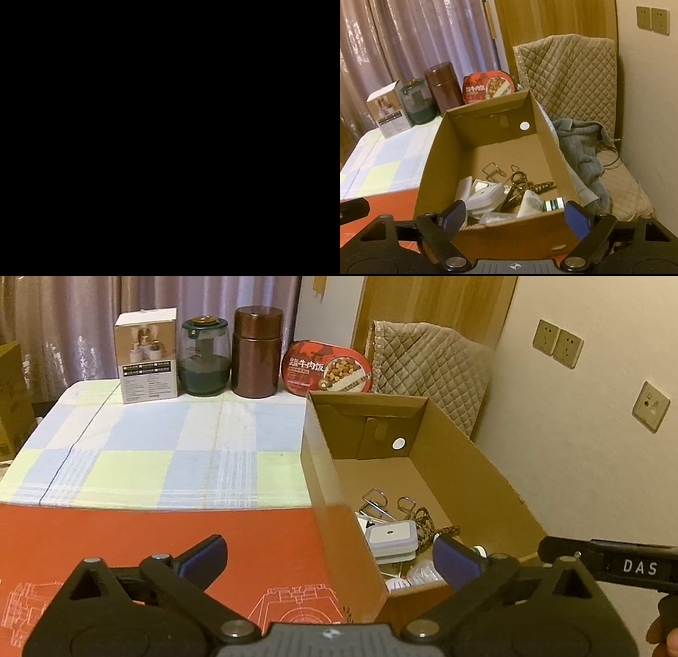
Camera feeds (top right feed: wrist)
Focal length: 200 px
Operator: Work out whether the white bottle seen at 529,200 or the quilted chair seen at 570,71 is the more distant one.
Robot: quilted chair
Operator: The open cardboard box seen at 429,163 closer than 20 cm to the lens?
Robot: No.
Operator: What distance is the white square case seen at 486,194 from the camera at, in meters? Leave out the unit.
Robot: 0.335
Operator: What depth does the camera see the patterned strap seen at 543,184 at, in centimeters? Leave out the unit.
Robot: 37.5
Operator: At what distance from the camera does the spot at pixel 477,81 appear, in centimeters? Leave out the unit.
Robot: 70.4
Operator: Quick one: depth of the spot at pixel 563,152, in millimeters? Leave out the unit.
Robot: 810
